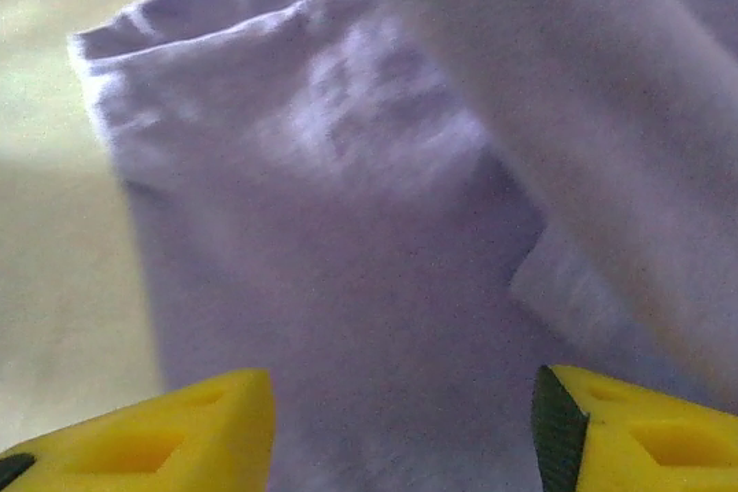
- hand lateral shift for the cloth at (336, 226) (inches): left 0.7
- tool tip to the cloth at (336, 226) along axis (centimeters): 6.4
